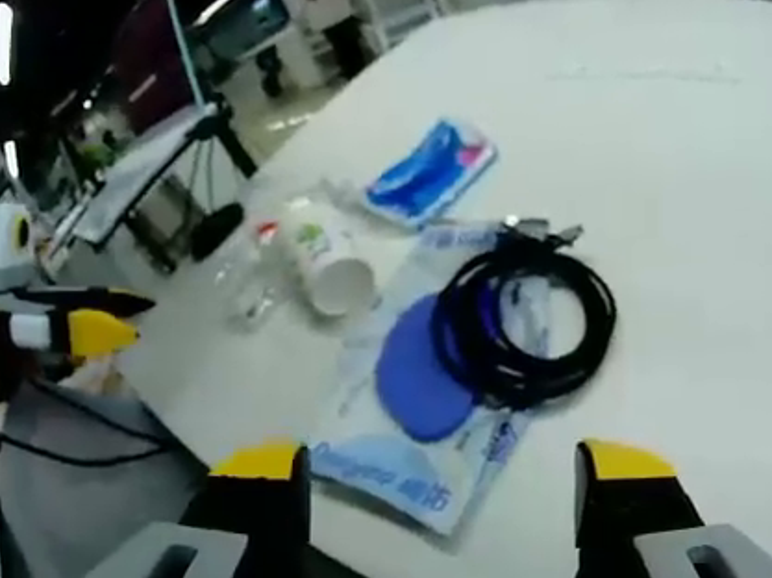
(1) need width of the paper cup
(Unit: inches)
Solution: 1.8
